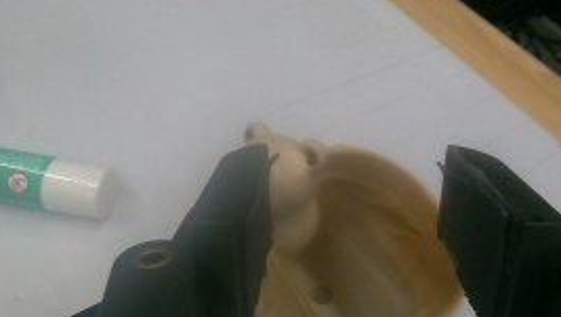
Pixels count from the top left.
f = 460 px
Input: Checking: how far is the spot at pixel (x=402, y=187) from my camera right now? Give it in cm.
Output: It's about 17.1 cm away.
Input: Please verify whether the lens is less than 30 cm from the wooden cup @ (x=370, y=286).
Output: Yes
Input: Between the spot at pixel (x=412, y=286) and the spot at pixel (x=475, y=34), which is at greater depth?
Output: The spot at pixel (x=475, y=34), I'd say.
